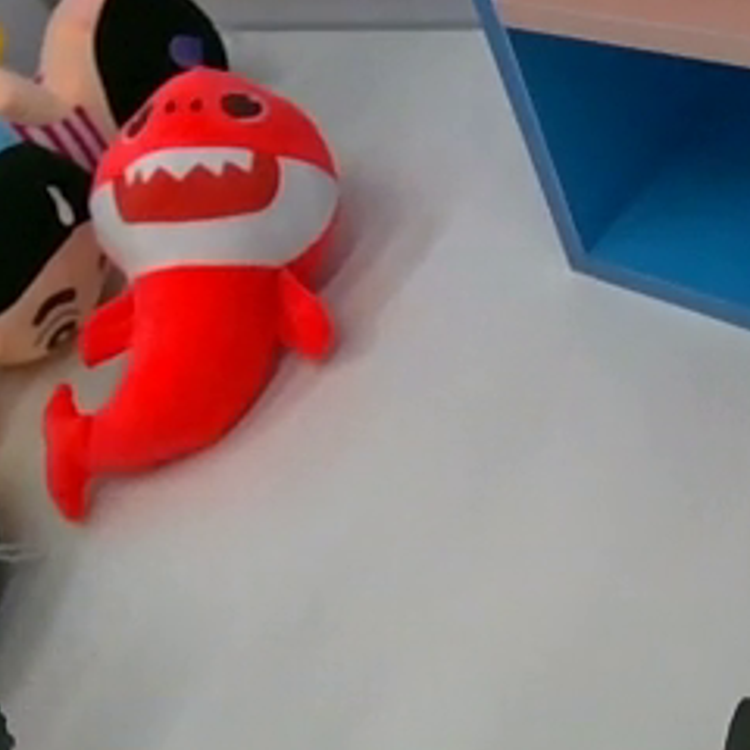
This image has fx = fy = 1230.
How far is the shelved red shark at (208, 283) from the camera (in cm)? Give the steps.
Actual span ≈ 18.1 cm
Edges: (172, 458), (251, 82)
Span in the image = √((251 - 172)² + (458 - 82)²) = 384 px
Depth = focal length · actual span / span in the image = 1230 · 18.1 / 384 = 58.0 cm
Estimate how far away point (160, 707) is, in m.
0.50
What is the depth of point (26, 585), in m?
0.58
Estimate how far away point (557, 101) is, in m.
0.49
